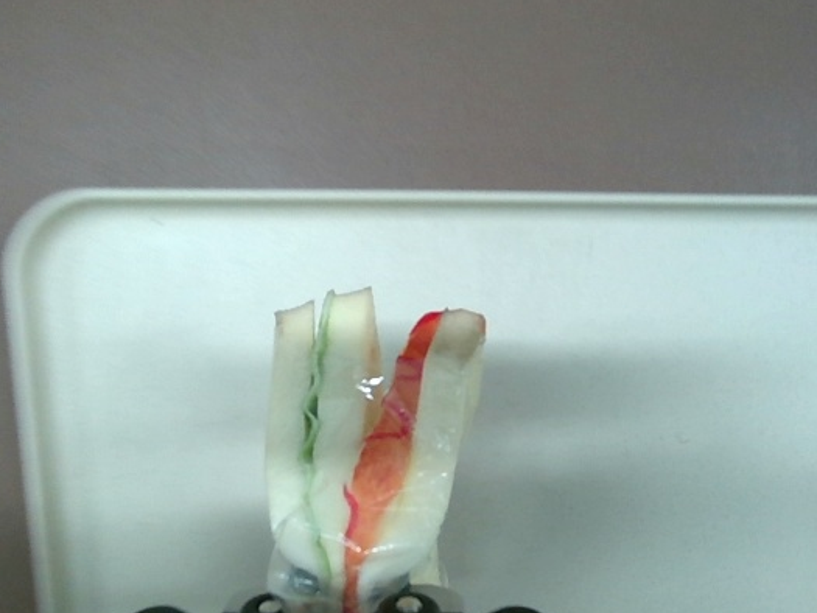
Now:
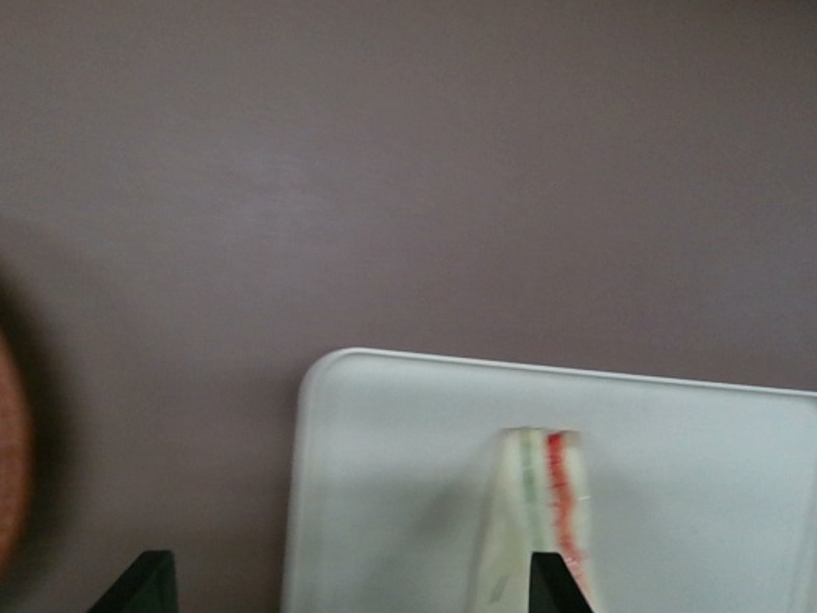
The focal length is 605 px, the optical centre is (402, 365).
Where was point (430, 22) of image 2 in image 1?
out of view
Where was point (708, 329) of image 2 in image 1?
[673, 112]
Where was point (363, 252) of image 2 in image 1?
[71, 28]
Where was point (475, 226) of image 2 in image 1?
out of view
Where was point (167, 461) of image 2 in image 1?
out of view
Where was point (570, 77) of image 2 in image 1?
out of view
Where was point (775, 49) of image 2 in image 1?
out of view
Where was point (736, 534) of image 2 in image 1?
[749, 439]
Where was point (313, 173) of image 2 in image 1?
out of view
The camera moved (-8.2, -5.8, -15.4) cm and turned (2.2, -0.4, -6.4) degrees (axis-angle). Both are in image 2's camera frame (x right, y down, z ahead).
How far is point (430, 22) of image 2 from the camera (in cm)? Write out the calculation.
Match in image 1: out of view, so can't triangulate
Depth ≈ 36.9 cm
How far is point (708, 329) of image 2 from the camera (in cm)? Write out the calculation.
Match in image 1: (673, 112)
Lens distortion: small
Corrected for the turn = (673, 112) rotated by (-2.2, 0.4, 6.4) degrees = (699, 169)
Disparity in y = 169 − 329 = -160 px
Pixels from centre = 169 − 365 = -196 px
Depth = (focal length × move down − pixels from centre × move ahead) ÷ disparity = (605 × (-5.8) − (-196) × (-15.4)) ÷ (-160) = (-3509 − 3018.4) ÷ (-160) = -6527.4 ÷ (-160) = 40.8 cm
